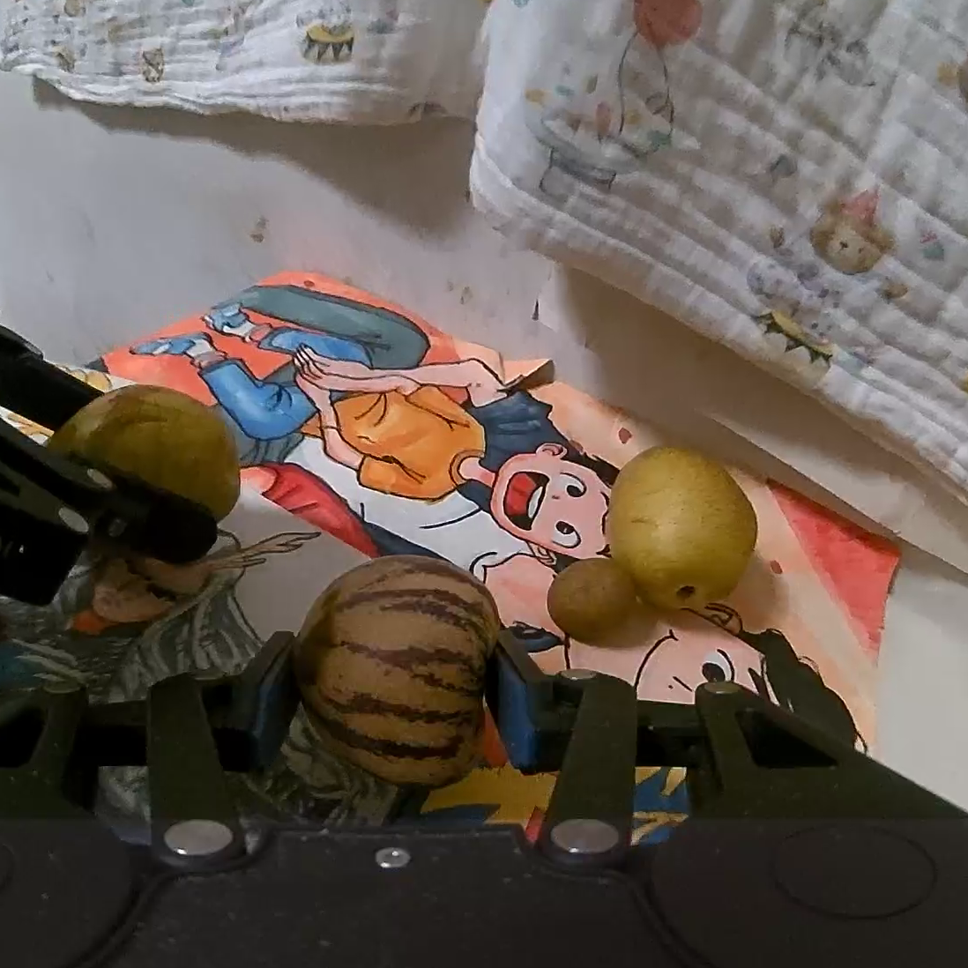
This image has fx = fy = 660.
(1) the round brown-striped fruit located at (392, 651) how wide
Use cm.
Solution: 4 centimetres
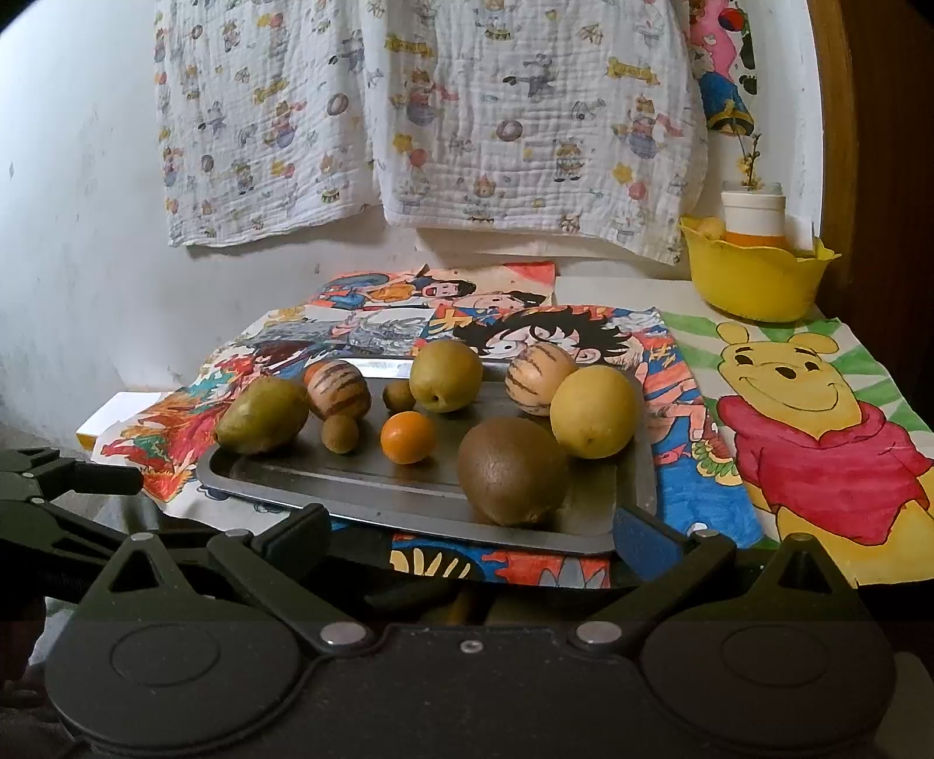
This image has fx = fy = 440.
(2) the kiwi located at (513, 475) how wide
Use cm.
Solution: 6 centimetres
